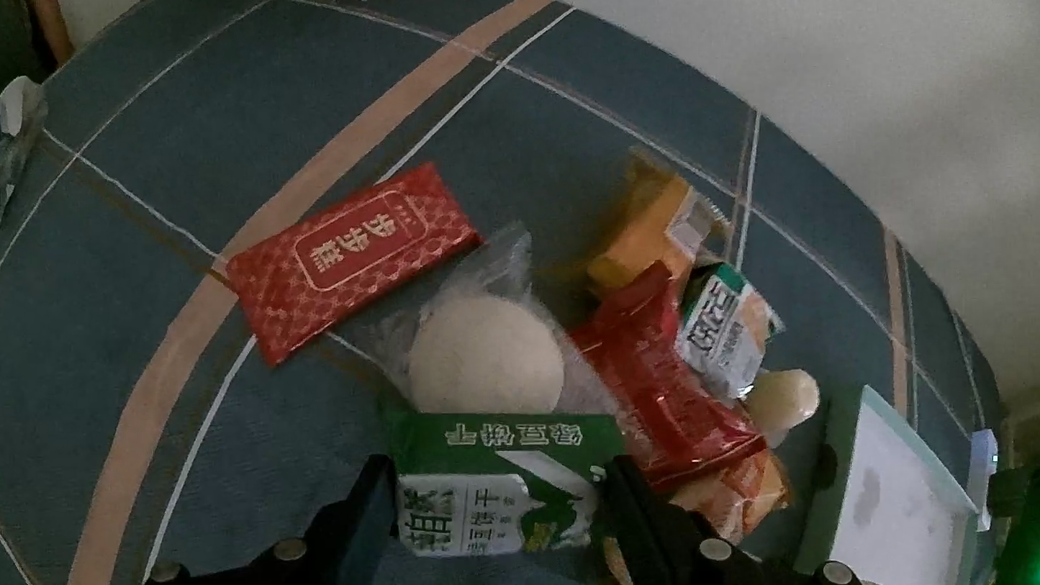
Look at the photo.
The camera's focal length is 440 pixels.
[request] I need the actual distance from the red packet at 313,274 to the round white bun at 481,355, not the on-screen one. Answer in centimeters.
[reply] 9.5
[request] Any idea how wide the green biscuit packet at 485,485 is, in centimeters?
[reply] 5.0
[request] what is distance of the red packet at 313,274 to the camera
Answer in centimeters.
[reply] 18.3
